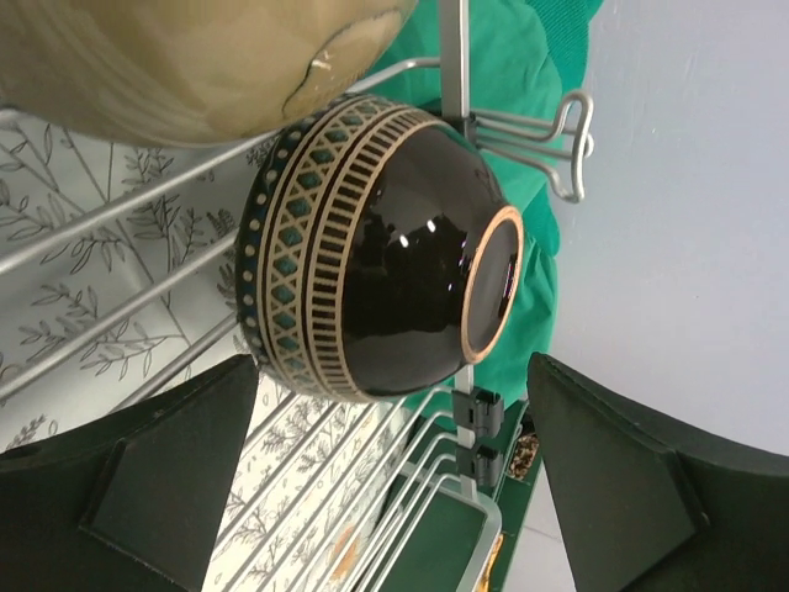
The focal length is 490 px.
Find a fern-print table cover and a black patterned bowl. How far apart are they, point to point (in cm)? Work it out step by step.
Fern-print table cover: pixel (58, 173), depth: about 13.4 cm
Black patterned bowl: pixel (379, 255), depth: about 12.7 cm
Difference in the image plane: about 9.3 cm
Depth difference = 13.4 - 12.7 = 0.7 cm
Straight-line distance = sqrt(difference in the image plane^2 + depth difference^2) = sqrt(9.3^2 + 0.7^2) = 9.3 cm
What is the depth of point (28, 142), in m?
0.127
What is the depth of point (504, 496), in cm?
55.8
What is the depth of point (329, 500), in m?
0.307
